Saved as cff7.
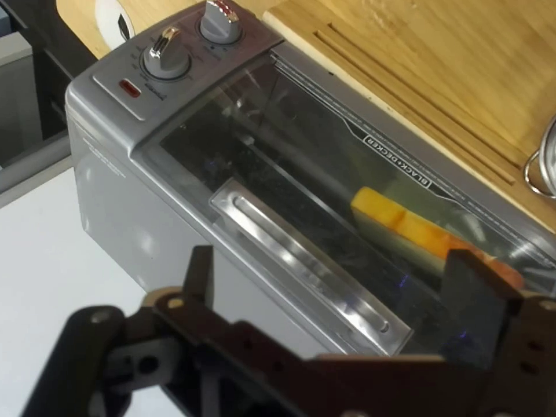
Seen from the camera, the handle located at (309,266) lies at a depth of two hundred twenty-seven millimetres.
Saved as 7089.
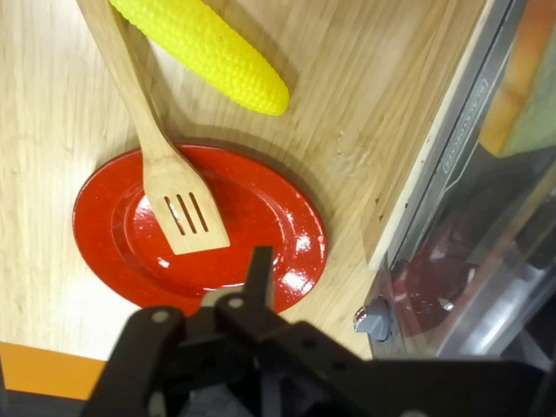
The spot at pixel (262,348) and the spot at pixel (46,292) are five hundred twenty-nine millimetres apart.
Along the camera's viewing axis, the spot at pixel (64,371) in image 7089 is two thousand one hundred sixty-six millimetres out.
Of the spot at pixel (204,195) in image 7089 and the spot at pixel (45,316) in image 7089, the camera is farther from the spot at pixel (45,316) in image 7089.
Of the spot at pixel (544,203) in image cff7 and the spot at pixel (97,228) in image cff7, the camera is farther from the spot at pixel (97,228) in image cff7.
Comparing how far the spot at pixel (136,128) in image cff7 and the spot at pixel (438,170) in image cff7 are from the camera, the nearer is the spot at pixel (136,128) in image cff7.
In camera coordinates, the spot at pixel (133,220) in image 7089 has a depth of four hundred forty-six millimetres.
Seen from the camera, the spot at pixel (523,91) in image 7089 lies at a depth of two hundred thirty millimetres.
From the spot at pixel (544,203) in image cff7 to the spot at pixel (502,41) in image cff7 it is one hundred thirty-three millimetres.
